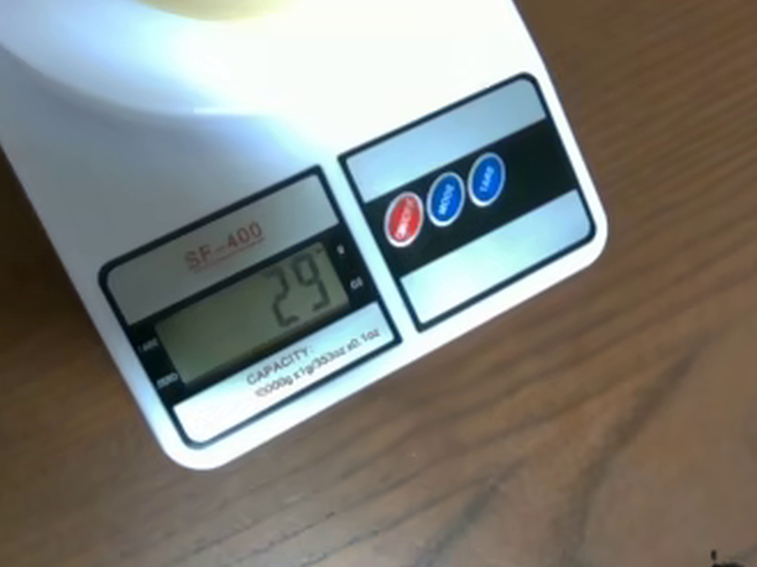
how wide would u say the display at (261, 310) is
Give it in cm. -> The display at (261, 310): about 1.9 centimeters.
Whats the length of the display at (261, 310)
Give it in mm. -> It's 51 millimeters long.
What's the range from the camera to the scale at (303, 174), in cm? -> 20.8 centimeters, roughly.
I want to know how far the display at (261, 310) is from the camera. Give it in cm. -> It's 20.6 centimeters away.
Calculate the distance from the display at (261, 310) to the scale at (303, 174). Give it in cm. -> Just about 4.0 centimeters.
